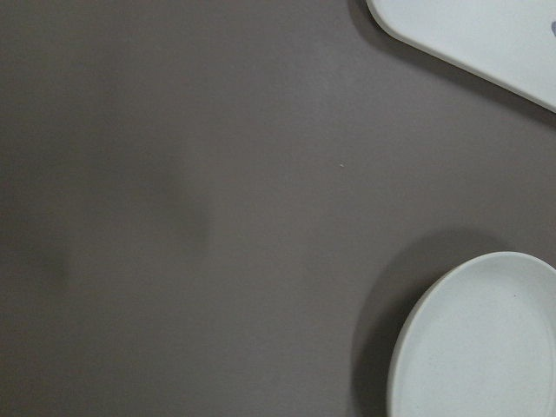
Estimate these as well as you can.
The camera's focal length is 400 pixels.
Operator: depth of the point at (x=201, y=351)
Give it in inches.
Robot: ~9.9 inches
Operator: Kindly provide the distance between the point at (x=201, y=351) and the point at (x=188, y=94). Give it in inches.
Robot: ~6.3 inches
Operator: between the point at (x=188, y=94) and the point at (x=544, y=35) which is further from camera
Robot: the point at (x=544, y=35)
